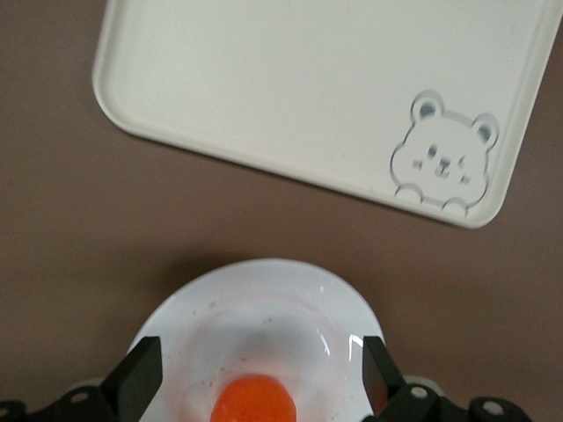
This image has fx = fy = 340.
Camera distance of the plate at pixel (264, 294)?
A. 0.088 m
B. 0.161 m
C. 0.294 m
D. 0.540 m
C
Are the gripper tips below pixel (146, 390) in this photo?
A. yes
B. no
B
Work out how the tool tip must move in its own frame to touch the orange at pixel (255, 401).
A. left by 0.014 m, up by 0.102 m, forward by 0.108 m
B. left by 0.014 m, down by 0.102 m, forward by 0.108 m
B
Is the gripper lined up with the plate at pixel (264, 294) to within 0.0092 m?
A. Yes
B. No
B
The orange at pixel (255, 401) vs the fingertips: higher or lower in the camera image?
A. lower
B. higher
A
